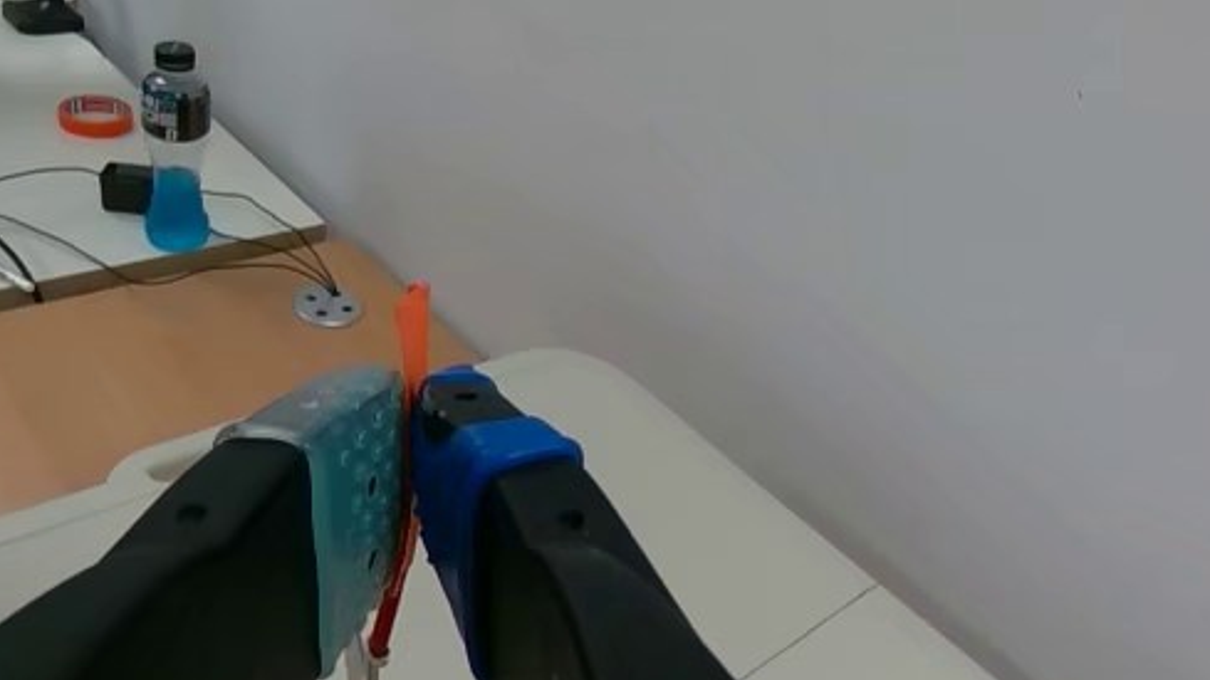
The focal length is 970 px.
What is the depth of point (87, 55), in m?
1.41
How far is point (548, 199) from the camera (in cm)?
89.4
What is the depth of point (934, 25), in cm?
59.1
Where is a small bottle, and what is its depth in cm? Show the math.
Position in the image: (174, 92)
Edges: (175, 43), (175, 250)
Size in pixels = 250 - 43 = 207 px
Real size ≈ 22.5 cm
Depth = focal length × real size / size in pixels = 970 × 22.5 / 207 = 105.4 cm
